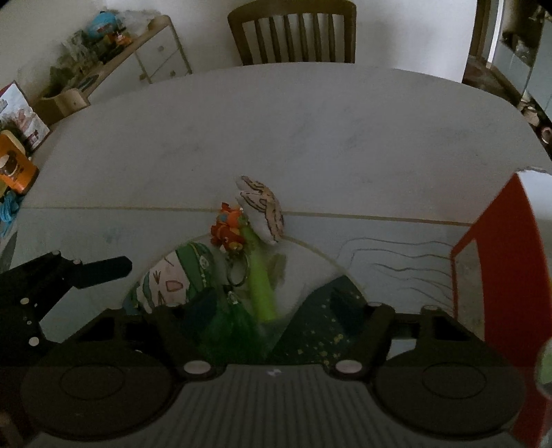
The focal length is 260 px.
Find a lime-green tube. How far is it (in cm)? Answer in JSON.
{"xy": [261, 294], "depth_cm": 18.3}
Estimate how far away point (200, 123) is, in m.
0.324
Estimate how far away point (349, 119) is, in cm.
27.8
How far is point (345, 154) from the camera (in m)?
0.253
